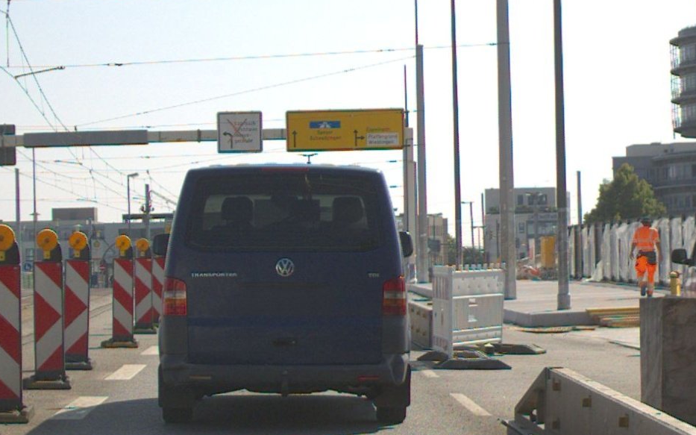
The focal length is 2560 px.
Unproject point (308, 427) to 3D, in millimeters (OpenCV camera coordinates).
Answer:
(-296, 1554, 19045)

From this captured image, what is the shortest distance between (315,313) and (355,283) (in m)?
0.40

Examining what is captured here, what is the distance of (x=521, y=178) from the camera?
58844mm

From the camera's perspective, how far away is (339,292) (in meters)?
18.1

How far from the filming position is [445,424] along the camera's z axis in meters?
19.5

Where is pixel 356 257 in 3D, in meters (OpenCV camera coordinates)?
(0.06, 0.28, 18.04)

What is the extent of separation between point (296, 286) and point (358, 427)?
1.50 metres

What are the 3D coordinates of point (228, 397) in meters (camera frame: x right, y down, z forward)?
(-0.89, 1.33, 18.97)

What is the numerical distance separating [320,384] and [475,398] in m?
4.72

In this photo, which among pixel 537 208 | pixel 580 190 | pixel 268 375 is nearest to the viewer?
pixel 268 375

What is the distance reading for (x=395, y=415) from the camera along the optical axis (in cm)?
2027

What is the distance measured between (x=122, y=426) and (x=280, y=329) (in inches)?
72.9

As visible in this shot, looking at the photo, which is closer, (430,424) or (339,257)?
(339,257)

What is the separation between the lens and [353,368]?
18.0 m

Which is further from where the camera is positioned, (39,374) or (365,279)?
(39,374)

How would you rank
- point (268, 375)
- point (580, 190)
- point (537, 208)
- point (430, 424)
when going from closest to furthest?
point (268, 375), point (430, 424), point (580, 190), point (537, 208)

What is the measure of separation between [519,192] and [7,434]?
42608 millimetres

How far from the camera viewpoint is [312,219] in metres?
18.1

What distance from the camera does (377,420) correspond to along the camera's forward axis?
19773 millimetres

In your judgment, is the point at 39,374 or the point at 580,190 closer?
the point at 39,374

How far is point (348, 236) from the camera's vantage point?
18065mm

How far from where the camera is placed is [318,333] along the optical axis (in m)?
18.0

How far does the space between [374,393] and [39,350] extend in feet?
9.42
